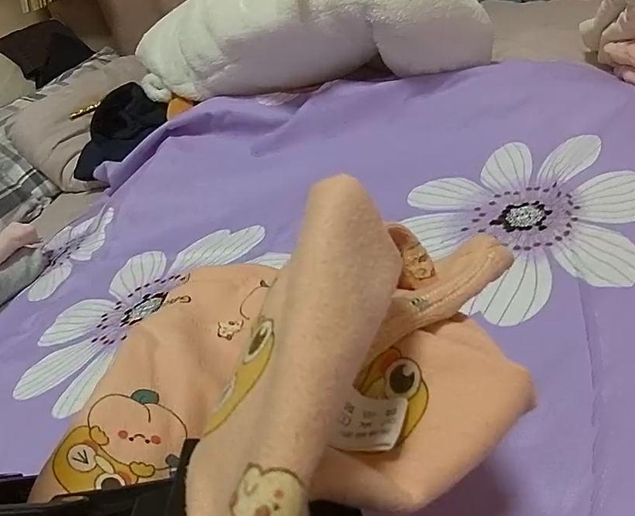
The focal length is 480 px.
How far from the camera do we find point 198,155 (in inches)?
23.95

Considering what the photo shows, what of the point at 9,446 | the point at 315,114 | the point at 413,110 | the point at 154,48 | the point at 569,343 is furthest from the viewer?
the point at 154,48

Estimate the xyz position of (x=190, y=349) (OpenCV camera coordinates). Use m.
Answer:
(-0.051, 0.036, 0.181)

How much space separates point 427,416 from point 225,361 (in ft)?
0.329

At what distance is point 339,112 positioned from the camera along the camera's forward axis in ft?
1.825

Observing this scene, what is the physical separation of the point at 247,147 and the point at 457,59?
0.289m

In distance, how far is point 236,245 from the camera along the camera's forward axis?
454mm

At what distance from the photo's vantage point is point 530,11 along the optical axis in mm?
863

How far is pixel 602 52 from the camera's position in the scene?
1.622ft

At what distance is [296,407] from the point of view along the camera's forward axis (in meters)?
0.076

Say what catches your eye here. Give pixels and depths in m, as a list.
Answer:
- white care label (371, 426): 0.099 m

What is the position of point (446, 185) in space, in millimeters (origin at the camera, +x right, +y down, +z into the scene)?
(123, -72, 439)

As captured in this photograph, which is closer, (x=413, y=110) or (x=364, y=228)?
(x=364, y=228)

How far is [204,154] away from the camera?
0.608 meters

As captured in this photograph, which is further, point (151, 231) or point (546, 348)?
point (151, 231)

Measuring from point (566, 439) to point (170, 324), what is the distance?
7.42 inches

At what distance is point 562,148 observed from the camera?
414mm

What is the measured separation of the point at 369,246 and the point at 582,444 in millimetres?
168
